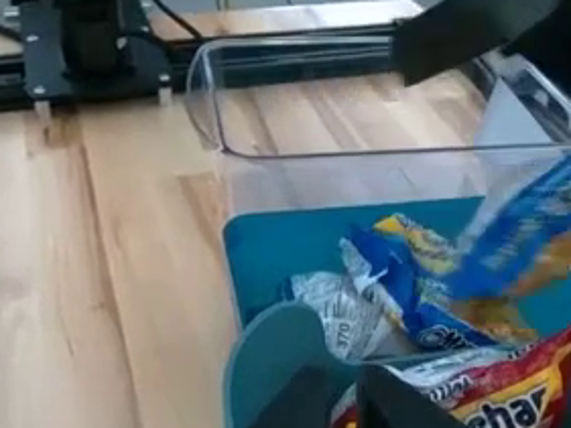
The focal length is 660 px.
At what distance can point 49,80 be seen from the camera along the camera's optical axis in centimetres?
58.0

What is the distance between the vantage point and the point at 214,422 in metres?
0.344

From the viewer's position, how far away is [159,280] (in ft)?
1.401

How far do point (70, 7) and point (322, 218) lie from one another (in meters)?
0.309

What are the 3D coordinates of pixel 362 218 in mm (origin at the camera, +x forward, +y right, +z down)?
(397, 46, 3)

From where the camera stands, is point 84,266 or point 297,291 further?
point 84,266

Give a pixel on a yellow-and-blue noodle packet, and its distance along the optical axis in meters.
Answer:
(549,222), 0.302 meters

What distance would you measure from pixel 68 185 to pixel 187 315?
0.544 feet

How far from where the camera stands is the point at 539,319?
36.9 cm

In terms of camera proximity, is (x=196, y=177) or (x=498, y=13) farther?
(x=196, y=177)

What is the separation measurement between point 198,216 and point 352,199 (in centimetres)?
13.4

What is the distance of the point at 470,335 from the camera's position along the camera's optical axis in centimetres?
31.0

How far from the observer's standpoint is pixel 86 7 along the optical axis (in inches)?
22.07

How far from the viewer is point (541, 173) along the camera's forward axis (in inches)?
11.86

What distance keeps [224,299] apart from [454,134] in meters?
0.289

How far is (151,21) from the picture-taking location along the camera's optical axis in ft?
2.283

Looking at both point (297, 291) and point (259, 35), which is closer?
point (297, 291)

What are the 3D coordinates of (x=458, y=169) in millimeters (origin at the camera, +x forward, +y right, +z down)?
(403, 104, -26)
